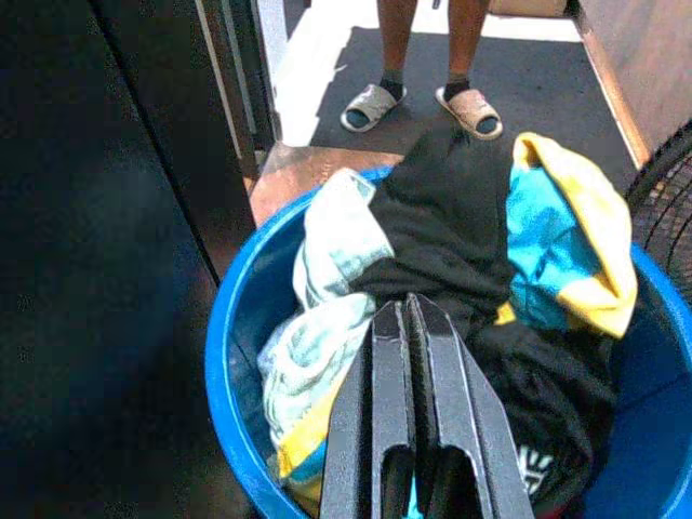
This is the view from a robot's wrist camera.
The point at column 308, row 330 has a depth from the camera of 267 mm.
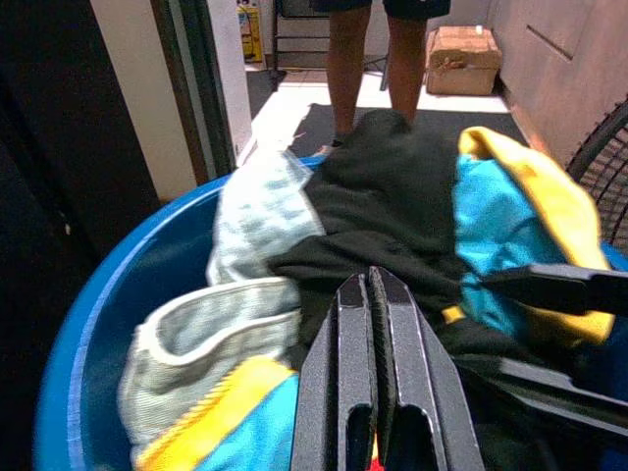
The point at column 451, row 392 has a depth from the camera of 71 mm.
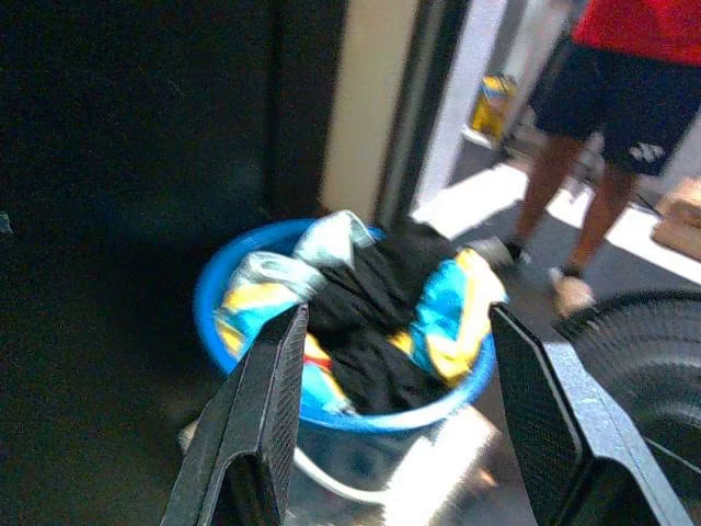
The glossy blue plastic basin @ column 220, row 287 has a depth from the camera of 479 mm.
